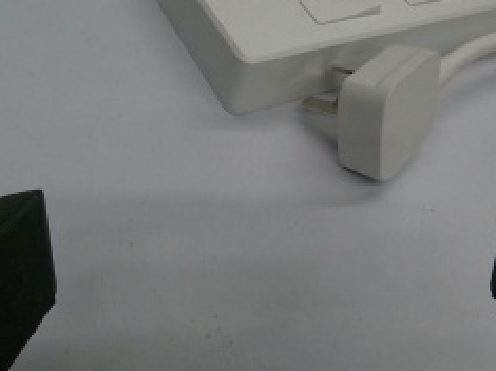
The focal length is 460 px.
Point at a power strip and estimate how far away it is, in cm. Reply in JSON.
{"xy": [283, 15], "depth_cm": 15.9}
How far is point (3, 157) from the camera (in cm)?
13.7
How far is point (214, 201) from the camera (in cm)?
14.2
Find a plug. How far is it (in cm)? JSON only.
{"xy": [383, 108], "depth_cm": 13.1}
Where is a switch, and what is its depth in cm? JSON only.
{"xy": [347, 5], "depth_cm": 16.7}
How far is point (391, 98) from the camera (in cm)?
13.2
